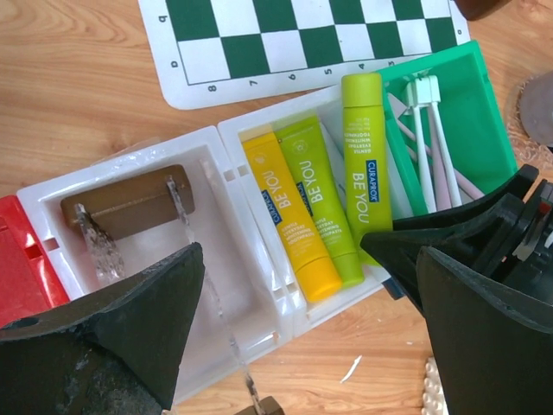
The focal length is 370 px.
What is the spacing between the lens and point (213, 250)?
1.070 ft

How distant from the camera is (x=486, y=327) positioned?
0.286 feet

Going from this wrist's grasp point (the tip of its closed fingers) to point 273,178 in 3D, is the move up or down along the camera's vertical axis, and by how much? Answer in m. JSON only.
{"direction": "up", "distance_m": 0.042}

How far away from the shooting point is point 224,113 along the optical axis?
332mm

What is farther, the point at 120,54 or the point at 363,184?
the point at 120,54

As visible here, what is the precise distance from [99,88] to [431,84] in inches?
11.22

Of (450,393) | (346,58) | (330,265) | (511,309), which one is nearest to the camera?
(511,309)

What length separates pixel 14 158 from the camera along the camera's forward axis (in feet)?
0.96

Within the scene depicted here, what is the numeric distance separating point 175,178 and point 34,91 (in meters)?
0.14

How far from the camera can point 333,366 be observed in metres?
0.36

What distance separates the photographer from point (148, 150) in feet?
0.80

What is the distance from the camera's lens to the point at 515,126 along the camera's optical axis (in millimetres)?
420

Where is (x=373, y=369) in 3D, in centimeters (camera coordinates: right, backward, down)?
(9.9, -37.0, 16.5)

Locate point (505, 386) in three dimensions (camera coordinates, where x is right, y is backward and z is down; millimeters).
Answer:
(51, -78, 40)

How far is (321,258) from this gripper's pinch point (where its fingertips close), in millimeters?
119

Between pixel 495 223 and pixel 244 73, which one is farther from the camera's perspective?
pixel 244 73

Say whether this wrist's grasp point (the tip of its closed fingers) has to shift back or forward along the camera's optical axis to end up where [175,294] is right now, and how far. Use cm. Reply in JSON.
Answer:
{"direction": "back", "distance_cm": 2.7}

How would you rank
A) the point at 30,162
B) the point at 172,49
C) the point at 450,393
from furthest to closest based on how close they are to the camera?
the point at 172,49
the point at 30,162
the point at 450,393

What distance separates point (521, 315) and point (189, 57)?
0.32 m

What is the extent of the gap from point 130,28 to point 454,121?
0.991 feet

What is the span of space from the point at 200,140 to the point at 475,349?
0.20m

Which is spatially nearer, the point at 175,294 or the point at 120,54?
the point at 175,294

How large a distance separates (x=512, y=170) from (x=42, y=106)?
0.39m

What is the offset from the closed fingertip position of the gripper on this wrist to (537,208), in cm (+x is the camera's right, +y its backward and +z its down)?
(12.6, -3.7, -1.8)

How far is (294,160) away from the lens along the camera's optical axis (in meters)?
0.32

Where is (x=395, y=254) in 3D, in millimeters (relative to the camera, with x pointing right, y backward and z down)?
(84, -258, 33)

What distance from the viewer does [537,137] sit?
0.41 m
